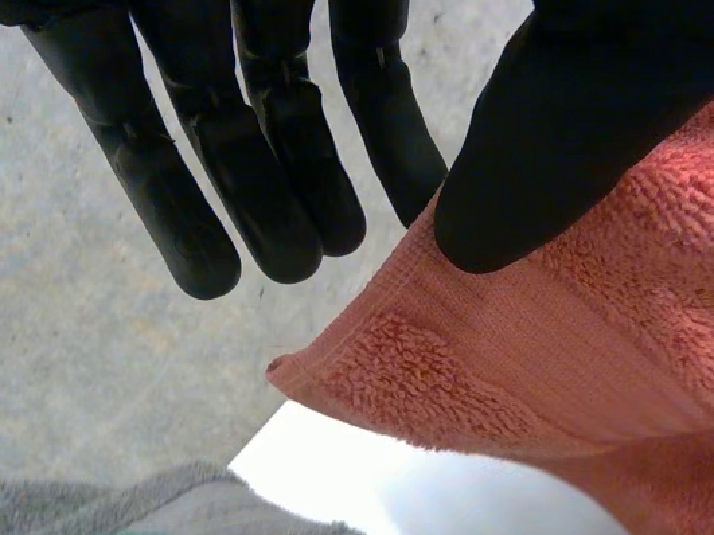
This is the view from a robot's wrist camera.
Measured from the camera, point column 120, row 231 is 19.8 inches away.
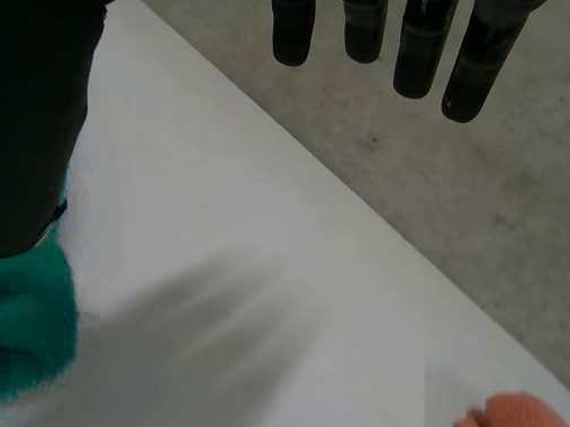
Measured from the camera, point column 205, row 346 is 9.8 inches away.
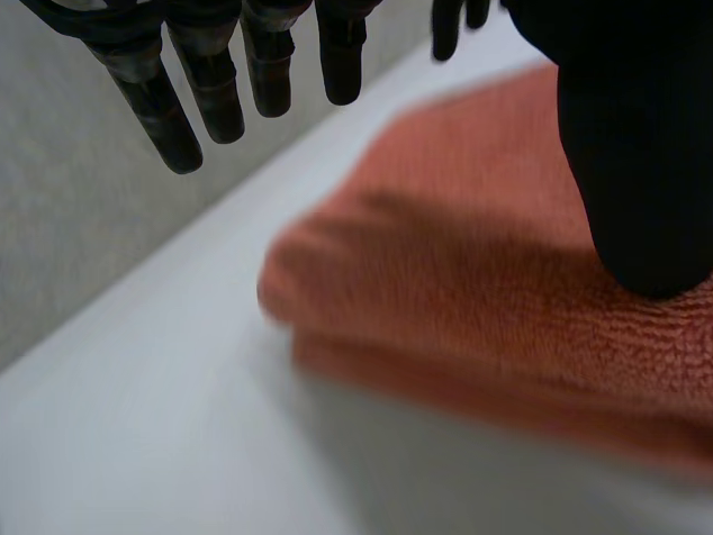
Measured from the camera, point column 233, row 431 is 9.9 inches away.
